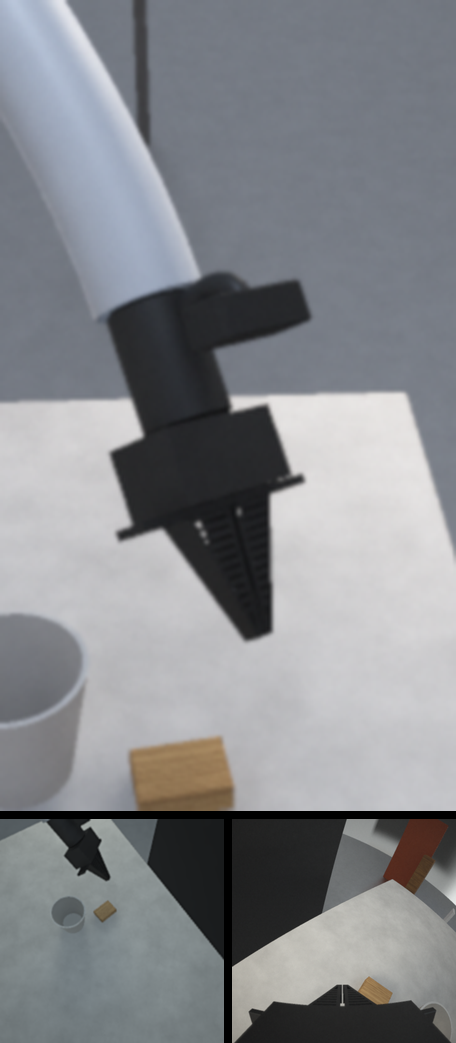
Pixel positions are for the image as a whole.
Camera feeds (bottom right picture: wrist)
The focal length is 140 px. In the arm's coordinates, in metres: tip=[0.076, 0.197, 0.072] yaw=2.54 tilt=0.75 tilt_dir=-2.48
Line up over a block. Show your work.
Block: at (375, 991)
Where the gripper would land, going straight down: (331, 999)
Error right in the image ~ 0.064 m
Error up in the image ~ 0.010 m
Image right, in the arm's axes = (cos(yaw), sin(yaw)) = (cos(2.54), sin(2.54)) = (-0.824, 0.566)
Image up, in the arm's axes = (-sin(yaw), cos(yaw)) = (-0.566, -0.824)
Move = error right * image right + error up * image up = 0.064 * (-0.824, 0.566) + 0.010 * (-0.566, -0.824) = (-0.058, 0.028) m
Target = tip + move = (0.076, 0.197) + (-0.058, 0.028) = (0.018, 0.225) m
Distance to move = sqrt((-0.058)**2 + 0.028**2) = 0.064 m
Lined up before moving (within 0.02 m)? 0.064 >= 0.02, so no
